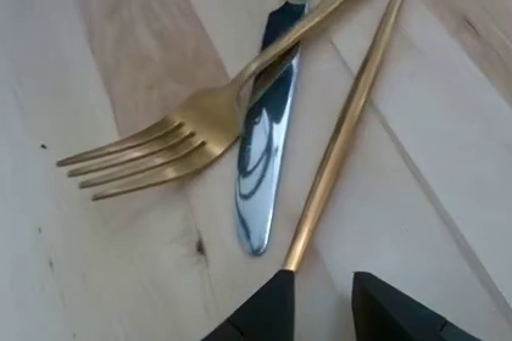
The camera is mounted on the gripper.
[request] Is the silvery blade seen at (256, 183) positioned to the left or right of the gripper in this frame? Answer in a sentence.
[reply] Horizontally, the silvery blade seen at (256, 183) is offset from the gripper to the left.
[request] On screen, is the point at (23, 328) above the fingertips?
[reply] No.
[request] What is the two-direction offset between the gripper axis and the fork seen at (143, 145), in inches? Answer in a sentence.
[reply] In the tool frame, pointing the fingers straight at the fork seen at (143, 145) calls for a shift of 2.2 inches left and 1.4 inches up.
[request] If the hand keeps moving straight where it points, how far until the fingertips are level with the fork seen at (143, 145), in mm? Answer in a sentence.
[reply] The approach-axis offset between the TCP and the fork seen at (143, 145) is 24 millimetres.
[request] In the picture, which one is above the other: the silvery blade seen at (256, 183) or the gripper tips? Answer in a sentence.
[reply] The silvery blade seen at (256, 183) appears above the gripper tips in the picture.
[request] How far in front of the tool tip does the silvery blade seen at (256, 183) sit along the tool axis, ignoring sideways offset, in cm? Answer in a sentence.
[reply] The along-axis distance from the fingertips to the silvery blade seen at (256, 183) works out to 1.4 centimetres.
